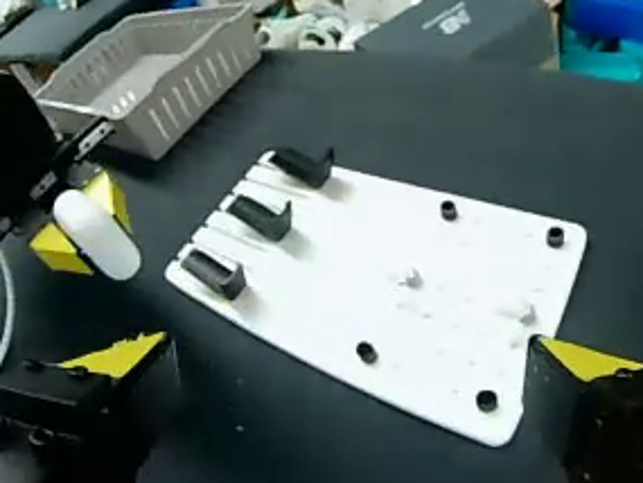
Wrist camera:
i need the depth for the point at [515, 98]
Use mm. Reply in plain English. The range from the camera to the point at [515, 98] is 401 mm.
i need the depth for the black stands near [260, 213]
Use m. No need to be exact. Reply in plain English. The camera sees the black stands near [260, 213] at a depth of 0.37 m.
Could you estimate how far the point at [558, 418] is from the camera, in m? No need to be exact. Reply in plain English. The point at [558, 418] has a depth from the camera of 0.09 m.
